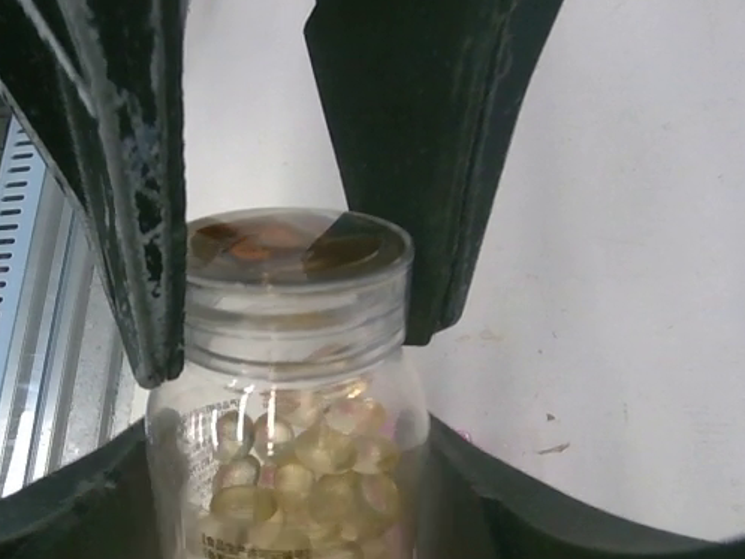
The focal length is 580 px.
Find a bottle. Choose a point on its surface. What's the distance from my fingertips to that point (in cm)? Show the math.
Where the fingertips would meet: pixel (291, 418), depth ~ 14.9 cm
Bottle: pixel (289, 431), depth ~ 8.4 cm
Forward = object depth - fingertip depth = 8.4 - 14.9 = -6.5 cm
Right of the fingertips ~ 0.0 cm
Down from the fingertips ~ -0.6 cm
Distance = sqrt(forward**2 + right**2 + down**2) = sqrt((-6.5)**2 + 0.0**2 + (-0.6)**2) = 6.5 cm
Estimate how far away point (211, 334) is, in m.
0.079
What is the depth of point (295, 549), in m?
0.090
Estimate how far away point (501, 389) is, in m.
0.307
